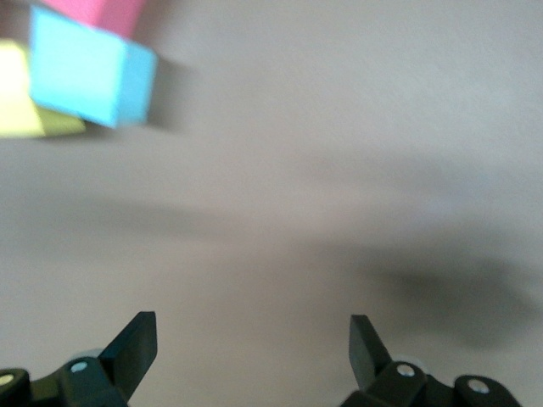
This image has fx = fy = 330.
A pointer held at the yellow block at x=23, y=119 should indicate the pink block at x=115, y=16. Which way in the image does it aim horizontally, right or left?
Answer:
right
If my eyes are on the pink block at x=115, y=16 and I'm where the camera is, should I glance left or right to spot the yellow block at x=23, y=119?
Answer:
left
If you pan a magnifier downward starting at the photo's top edge, which of the pink block at x=115, y=16 or the yellow block at x=23, y=119 does it pass over first?
Answer:
the pink block
Which edge of the photo, left or right, is the blue block at x=93, y=75 farther from?
Answer:
right
If pixels are streamed from the bottom row upward, does the pink block at x=115, y=16 arrive after the yellow block at x=23, y=119?
Answer:
yes
